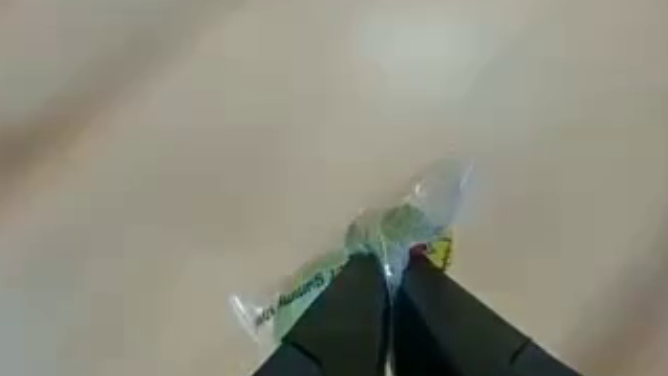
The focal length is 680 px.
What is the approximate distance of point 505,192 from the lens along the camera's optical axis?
0.967 feet

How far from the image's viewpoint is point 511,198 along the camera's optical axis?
29.6 centimetres

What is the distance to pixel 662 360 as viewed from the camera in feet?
1.067

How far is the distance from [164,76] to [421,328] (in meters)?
0.197

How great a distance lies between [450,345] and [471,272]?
0.743 ft

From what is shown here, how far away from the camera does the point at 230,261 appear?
0.268m

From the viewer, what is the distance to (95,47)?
246mm

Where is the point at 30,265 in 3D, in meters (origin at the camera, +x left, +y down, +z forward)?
(0.111, 0.028, 0.249)

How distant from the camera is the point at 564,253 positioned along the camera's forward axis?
305 mm

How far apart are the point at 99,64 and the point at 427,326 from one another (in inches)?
8.00

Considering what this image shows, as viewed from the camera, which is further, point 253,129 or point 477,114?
point 477,114

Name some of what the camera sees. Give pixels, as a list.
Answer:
- single green-wrapped candy (400, 223)

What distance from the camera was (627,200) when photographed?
311 millimetres

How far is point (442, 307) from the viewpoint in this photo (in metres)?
0.085

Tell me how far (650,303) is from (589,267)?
0.039 meters

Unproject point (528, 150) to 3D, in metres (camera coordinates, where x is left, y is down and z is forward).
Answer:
(-0.084, -0.017, 0.296)
